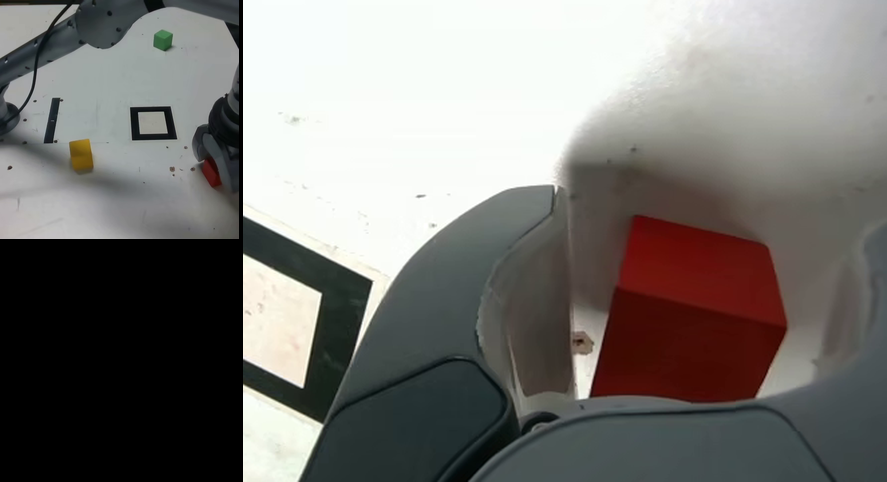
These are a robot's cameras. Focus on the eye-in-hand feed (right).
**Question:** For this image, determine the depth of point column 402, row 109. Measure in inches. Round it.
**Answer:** 6 inches

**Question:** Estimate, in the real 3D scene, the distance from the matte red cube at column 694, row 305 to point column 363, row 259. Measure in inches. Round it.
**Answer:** 5 inches

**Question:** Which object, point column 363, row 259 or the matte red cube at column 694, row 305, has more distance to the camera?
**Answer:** point column 363, row 259

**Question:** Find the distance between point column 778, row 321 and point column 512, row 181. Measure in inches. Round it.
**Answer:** 3 inches

